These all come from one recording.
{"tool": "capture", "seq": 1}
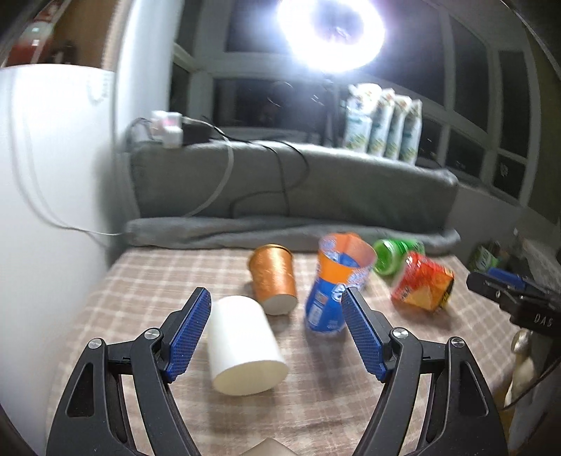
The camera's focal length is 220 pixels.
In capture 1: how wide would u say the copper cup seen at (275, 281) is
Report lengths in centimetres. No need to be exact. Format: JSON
{"answer_cm": 6}
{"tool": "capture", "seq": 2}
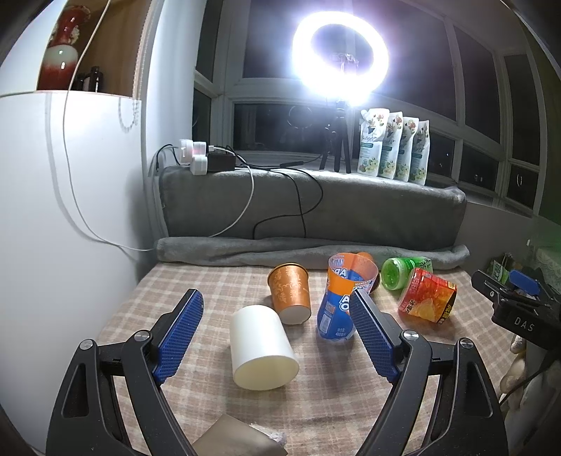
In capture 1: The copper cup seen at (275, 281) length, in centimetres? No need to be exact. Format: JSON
{"answer_cm": 10}
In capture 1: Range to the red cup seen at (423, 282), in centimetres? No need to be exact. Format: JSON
{"answer_cm": 27}
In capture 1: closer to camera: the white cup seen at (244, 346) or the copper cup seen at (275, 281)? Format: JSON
{"answer": "white cup"}
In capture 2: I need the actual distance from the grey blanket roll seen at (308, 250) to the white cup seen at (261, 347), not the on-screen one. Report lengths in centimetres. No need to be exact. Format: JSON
{"answer_cm": 29}
